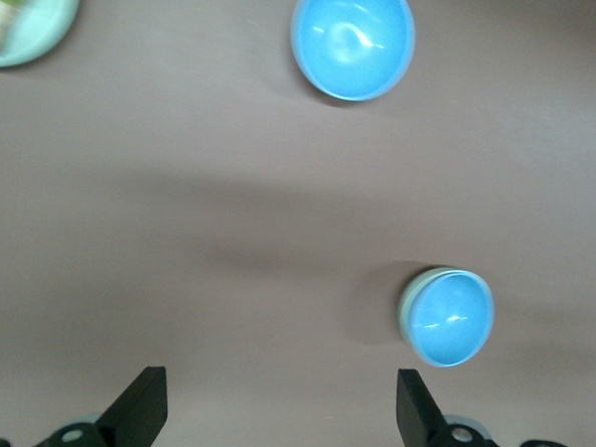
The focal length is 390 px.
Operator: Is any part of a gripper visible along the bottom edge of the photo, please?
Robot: Yes, dark gripper fingers can be seen at the bottom edge.
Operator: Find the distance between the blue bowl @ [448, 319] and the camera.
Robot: 23.1 inches.
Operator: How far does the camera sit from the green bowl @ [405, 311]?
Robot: 22.0 inches.
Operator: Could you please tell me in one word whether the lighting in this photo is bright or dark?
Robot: Bright
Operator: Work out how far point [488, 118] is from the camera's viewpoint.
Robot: 21.0 inches.
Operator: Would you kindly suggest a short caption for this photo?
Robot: Robot gripper above colourful bowls
